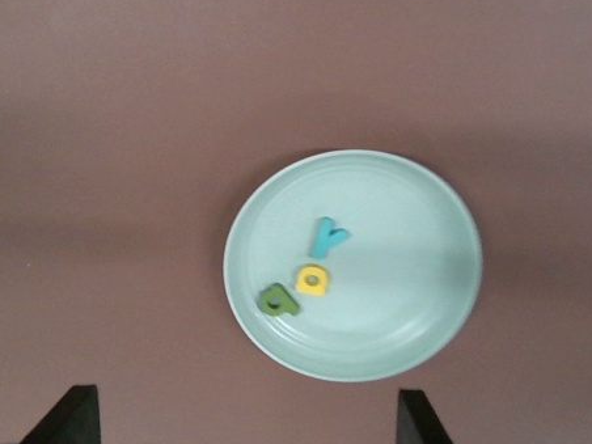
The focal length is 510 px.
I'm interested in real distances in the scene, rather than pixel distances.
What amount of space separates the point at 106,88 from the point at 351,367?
301mm

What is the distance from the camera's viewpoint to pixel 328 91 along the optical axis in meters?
0.37

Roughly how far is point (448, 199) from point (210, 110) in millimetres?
191

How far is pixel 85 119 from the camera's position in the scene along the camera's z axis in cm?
38.9

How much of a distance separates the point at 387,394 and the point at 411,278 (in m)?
0.12

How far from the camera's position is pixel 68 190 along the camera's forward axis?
1.345 ft

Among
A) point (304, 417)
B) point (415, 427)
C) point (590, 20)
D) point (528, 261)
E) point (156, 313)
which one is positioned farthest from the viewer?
point (304, 417)

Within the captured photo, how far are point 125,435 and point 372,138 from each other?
0.37m

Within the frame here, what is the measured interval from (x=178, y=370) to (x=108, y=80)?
0.26m

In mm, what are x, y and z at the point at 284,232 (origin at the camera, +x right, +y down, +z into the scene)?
(-9, 8, 407)

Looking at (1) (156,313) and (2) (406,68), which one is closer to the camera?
(2) (406,68)

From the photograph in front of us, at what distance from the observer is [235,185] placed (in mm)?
403

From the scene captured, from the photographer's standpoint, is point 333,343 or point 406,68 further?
point 333,343

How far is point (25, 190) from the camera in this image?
16.20 inches

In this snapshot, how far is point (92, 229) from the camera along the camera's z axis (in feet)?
1.38

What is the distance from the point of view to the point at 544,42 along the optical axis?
14.03 inches

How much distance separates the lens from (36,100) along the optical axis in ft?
1.26

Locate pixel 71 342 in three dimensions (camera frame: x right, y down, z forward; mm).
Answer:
(-206, 111, 460)

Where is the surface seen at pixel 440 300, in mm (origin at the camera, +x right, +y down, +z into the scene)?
(118, 64, 416)

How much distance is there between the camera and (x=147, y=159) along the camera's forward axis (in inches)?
15.67

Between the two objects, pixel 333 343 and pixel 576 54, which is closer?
pixel 576 54

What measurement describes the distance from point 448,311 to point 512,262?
6.5 cm

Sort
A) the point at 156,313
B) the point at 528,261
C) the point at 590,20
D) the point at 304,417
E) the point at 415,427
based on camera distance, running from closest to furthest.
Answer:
the point at 415,427, the point at 590,20, the point at 528,261, the point at 156,313, the point at 304,417
